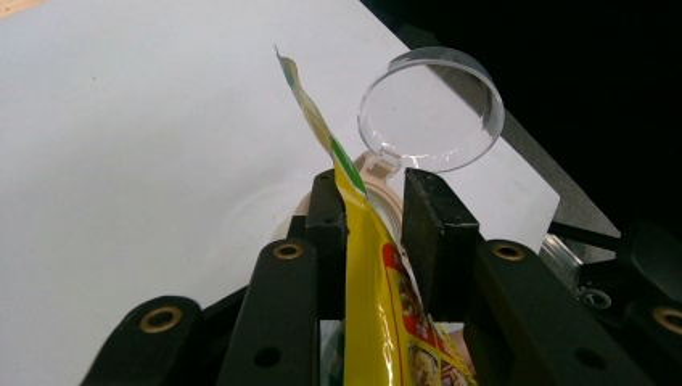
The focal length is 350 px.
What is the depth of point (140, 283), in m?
0.241
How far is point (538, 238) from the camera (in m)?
0.406
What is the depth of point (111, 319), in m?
0.228
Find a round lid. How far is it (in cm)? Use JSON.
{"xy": [431, 108], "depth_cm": 20.2}
